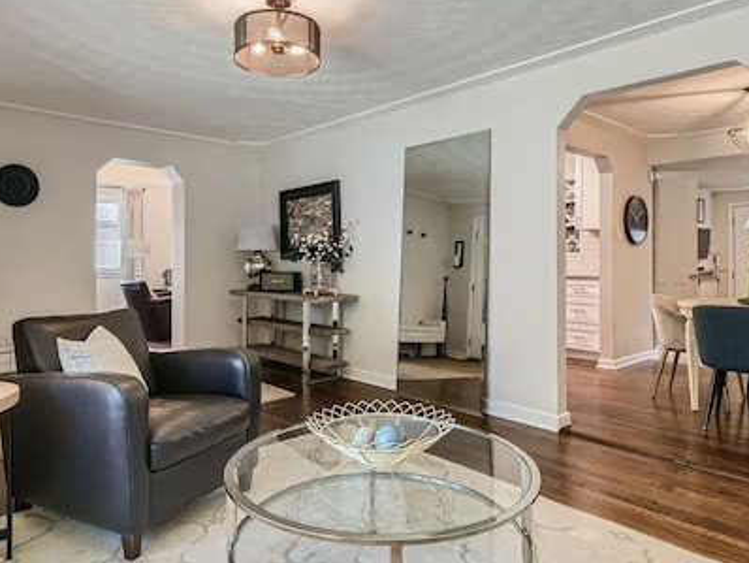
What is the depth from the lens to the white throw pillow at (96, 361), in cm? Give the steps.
Opposite edges: (57, 338), (147, 389)
Physical span parallel to the image plane ≈ 44.9 cm
Span in pixels = √((147 - 57)² + (389 - 338)²) = 103 px
Focal length ≈ 560 px
Depth = focal length × physical span / span in pixels = 560 × 44.9 / 103 = 244.1 cm
